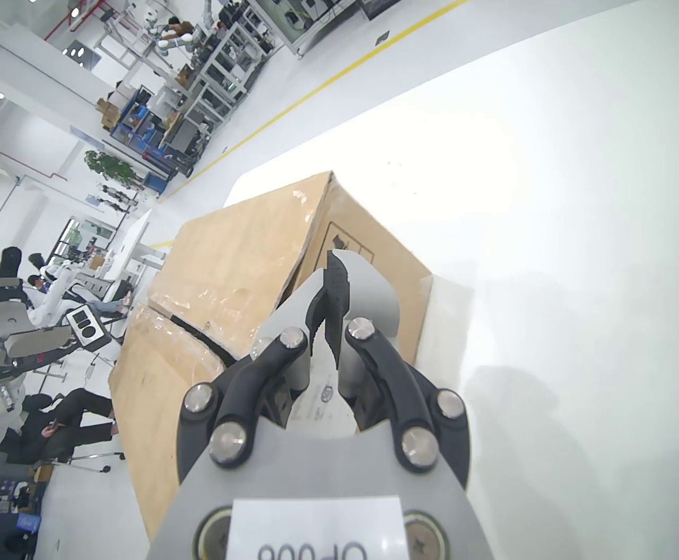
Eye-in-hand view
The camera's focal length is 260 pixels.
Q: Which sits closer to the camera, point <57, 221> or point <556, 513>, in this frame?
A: point <556, 513>
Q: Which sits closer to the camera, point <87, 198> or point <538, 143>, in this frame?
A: point <538, 143>
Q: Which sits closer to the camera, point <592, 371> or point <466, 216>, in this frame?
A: point <592, 371>
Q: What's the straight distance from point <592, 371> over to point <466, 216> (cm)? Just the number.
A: 16.7
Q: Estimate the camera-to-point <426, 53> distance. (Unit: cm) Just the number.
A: 152.8
